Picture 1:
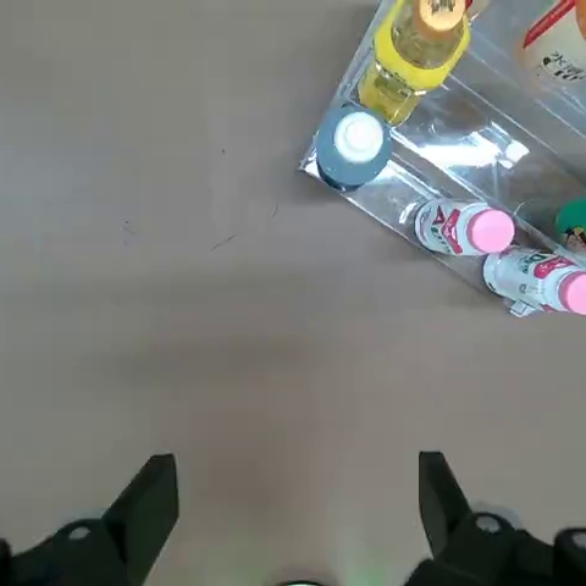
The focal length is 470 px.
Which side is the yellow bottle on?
right
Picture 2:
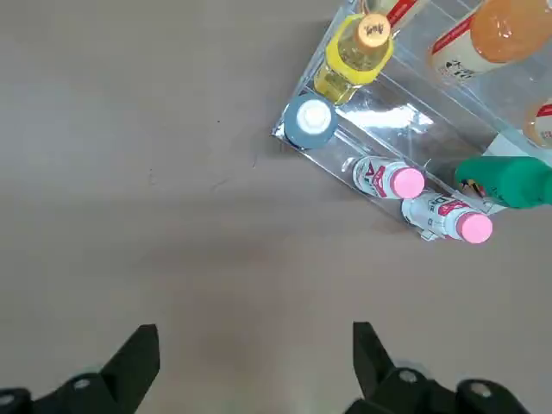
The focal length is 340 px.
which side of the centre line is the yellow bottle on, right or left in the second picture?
right
